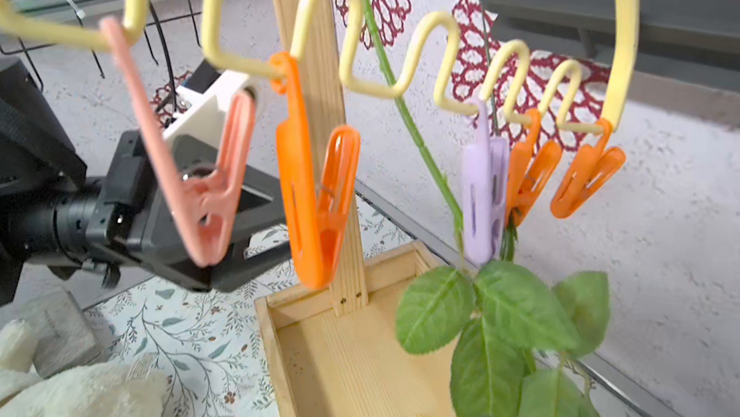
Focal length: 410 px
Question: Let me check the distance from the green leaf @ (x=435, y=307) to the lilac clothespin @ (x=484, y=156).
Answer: 83 mm.

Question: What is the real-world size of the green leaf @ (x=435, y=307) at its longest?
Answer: 51 mm.

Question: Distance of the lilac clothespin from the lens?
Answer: 206 mm.

